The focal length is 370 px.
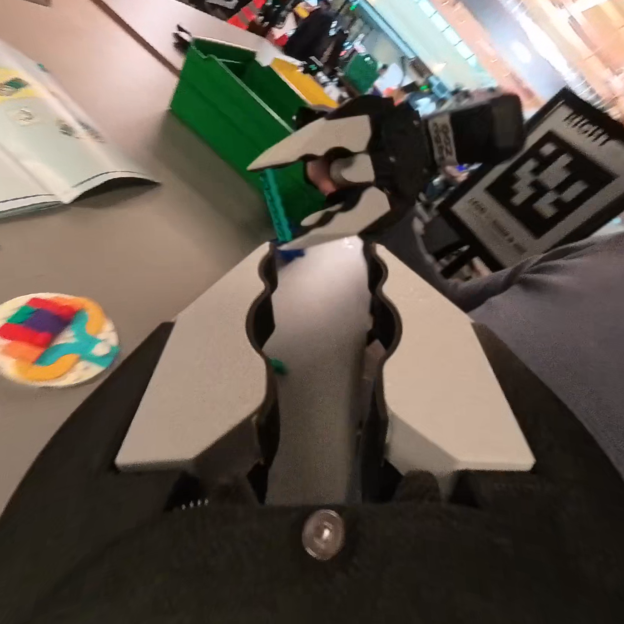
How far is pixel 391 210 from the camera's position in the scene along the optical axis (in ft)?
0.95

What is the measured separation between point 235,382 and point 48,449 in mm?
33

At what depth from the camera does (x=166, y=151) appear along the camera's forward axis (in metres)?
0.43

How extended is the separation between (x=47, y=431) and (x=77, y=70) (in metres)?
0.43

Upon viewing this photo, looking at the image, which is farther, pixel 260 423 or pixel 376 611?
pixel 260 423

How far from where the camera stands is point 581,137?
596mm

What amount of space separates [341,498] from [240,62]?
2.148ft

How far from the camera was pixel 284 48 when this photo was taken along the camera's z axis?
3.97 meters

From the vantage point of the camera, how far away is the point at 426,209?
1345mm

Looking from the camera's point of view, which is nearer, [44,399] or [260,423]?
[260,423]

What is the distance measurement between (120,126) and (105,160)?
11.9 cm

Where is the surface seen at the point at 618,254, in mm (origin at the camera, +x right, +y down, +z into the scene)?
(291, -56, 329)

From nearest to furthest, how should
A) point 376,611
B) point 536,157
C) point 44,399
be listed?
point 376,611 → point 44,399 → point 536,157

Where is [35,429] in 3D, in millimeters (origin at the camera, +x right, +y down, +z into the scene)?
(-137, 57, 195)

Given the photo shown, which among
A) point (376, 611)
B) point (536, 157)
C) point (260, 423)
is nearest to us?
point (376, 611)

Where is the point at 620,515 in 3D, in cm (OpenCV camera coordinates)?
(4.7, 3.1, 5.6)

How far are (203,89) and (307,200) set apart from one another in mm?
199

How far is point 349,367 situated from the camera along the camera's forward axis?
1.339 ft

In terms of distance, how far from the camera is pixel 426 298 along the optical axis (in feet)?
0.33

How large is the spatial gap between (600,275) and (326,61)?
451.6 centimetres

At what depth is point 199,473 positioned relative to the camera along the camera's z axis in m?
0.07

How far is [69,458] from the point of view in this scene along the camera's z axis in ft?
0.22
